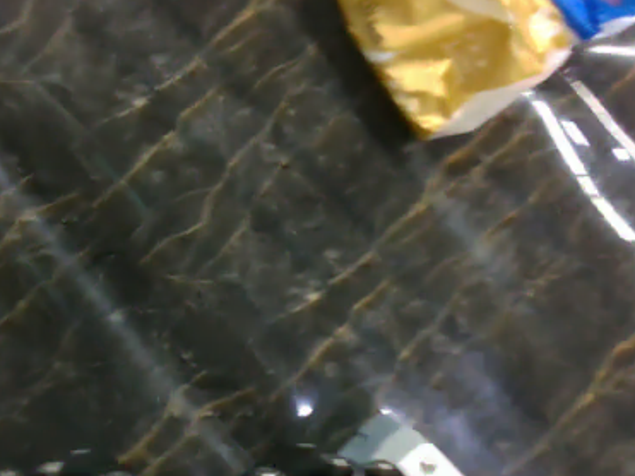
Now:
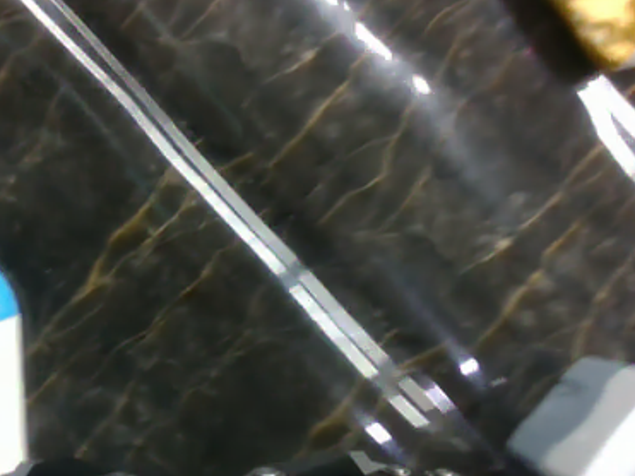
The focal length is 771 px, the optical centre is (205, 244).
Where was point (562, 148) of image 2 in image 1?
[378, 209]
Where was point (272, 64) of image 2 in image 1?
[104, 108]
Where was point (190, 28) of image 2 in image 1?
[25, 67]
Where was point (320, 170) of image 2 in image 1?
[142, 214]
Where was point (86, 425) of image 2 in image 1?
out of view
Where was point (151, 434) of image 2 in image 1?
out of view
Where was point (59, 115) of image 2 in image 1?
out of view
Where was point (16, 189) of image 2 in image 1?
out of view
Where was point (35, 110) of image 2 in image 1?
out of view
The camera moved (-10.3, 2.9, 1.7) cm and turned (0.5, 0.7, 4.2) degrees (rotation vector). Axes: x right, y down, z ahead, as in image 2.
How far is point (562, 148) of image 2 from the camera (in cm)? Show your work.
In image 1: (378, 209)
Lens distortion: small
Without the rotation = (378, 209) rotated by (-0.5, -0.7, -4.2) degrees = (365, 204)
Parallax in x = 365 - 562 = -197 px
Pixels from centre = 365 - 205 = 160 px
Depth = (focal length · move right - pixels from centre · move ahead) / parallax = (771 · (-10.3) - 160 · 1.7) / (-197) = (-7941.3 - 272) / (-197) = -8213.3 / (-197) = 41.7 cm
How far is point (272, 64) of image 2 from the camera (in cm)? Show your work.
In image 1: (104, 108)
Lens distortion: small
Without the rotation = (104, 108) rotated by (-0.5, -0.7, -4.2) degrees = (85, 123)
Parallax in x = 85 - 272 = -187 px
Pixels from centre = 85 - 205 = -120 px
Depth = (focal length · move right - pixels from centre · move ahead) / parallax = (771 · (-10.3) - (-120) · 1.7) / (-187) = (-7941.3 - (-204)) / (-187) = -7737.3 / (-187) = 41.4 cm
